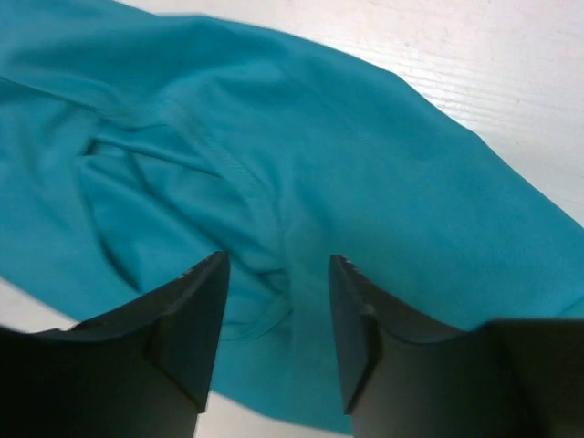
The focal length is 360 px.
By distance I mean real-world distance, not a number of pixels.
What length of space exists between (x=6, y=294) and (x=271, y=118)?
25.2cm

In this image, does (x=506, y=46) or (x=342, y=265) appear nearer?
(x=342, y=265)

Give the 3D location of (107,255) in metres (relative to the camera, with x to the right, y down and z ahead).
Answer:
(-0.128, 0.022, 0.245)

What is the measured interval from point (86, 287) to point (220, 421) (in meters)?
0.134

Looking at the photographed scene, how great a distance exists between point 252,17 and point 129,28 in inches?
2.90

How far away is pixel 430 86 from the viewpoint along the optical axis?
20.1cm

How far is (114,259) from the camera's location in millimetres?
245

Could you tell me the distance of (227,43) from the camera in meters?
0.209

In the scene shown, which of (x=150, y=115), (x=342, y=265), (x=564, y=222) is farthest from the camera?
(x=150, y=115)

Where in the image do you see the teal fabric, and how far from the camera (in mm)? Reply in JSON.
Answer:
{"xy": [383, 182], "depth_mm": 209}

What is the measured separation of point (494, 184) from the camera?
195 millimetres

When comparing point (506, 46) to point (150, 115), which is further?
point (150, 115)

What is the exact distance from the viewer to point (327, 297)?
0.220 m

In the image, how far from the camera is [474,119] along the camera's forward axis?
0.198 meters

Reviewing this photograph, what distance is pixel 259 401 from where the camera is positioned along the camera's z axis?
0.787 ft

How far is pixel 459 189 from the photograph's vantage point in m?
0.200

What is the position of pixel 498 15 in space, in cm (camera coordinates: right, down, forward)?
(11.1, -11.3, 19.0)

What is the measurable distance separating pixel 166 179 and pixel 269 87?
0.088 metres
